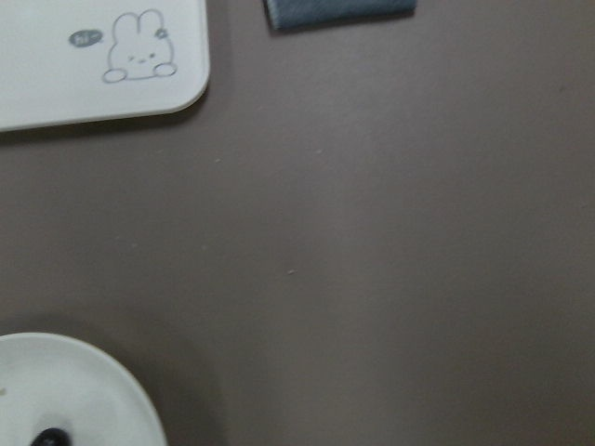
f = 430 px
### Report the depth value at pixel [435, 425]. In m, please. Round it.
Approximately 0.30m

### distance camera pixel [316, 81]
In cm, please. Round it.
Approximately 35cm

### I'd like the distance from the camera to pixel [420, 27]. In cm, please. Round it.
Approximately 36cm

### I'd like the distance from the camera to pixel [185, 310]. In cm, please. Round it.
Approximately 32cm

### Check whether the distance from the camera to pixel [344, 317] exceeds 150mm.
Yes

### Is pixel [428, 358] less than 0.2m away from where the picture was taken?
No

